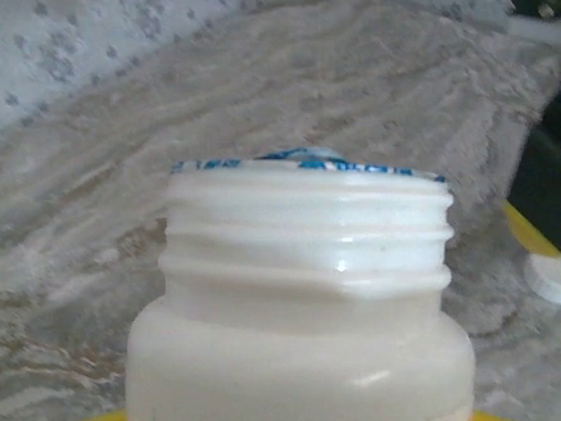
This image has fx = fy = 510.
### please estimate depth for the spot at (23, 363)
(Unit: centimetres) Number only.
29.1

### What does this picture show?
A white plastic bottle with a threaded neck and blue-and-white foil around its rim stands in front of a grey-brown marbled surface, with some yellow and dark objects at the edges.

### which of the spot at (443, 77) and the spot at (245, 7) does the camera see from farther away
spot at (245, 7)

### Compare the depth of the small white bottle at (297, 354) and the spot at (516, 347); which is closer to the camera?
small white bottle at (297, 354)

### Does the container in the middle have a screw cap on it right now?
No, its screw cap is off and the threaded neck is exposed.

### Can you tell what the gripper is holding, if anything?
No gripper is clearly visible

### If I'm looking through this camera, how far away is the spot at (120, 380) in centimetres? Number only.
28.3

